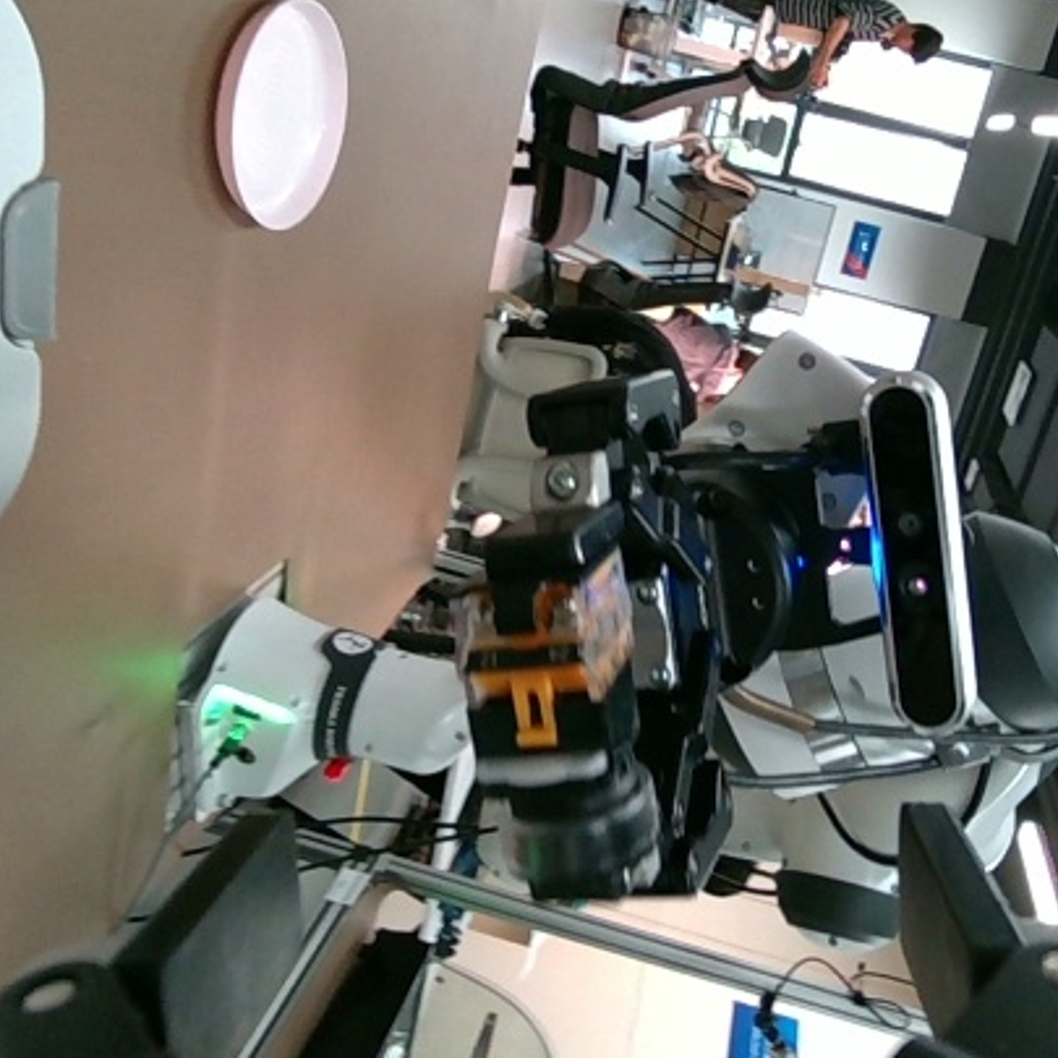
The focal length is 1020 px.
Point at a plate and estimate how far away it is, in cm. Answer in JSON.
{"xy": [280, 116], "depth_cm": 82.3}
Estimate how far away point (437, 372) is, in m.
1.463
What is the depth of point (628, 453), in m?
0.253
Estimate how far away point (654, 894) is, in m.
0.250
